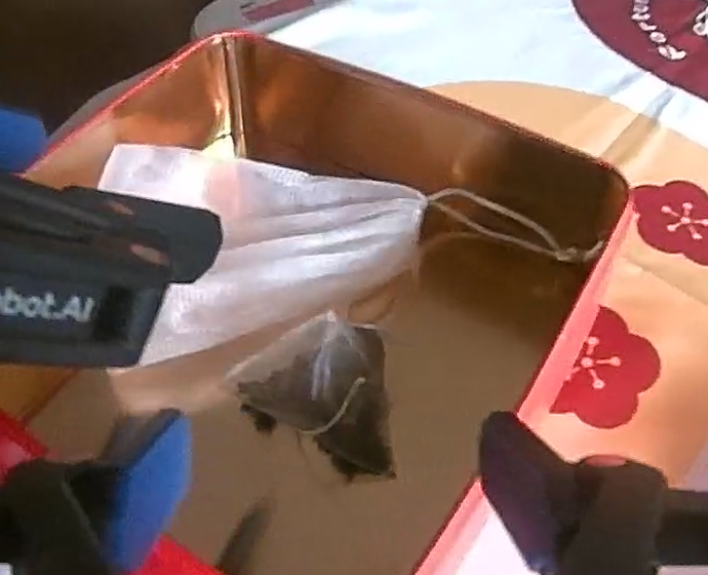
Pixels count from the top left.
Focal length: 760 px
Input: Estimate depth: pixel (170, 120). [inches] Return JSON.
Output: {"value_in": 11.8}
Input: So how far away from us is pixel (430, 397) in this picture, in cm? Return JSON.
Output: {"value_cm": 25.7}
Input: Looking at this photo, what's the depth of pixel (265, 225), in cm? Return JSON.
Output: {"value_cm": 26.5}
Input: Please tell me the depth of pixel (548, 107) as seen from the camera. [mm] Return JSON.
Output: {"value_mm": 374}
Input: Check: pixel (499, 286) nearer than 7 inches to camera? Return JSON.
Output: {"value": false}
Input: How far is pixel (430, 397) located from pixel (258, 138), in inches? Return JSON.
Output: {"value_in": 5.8}
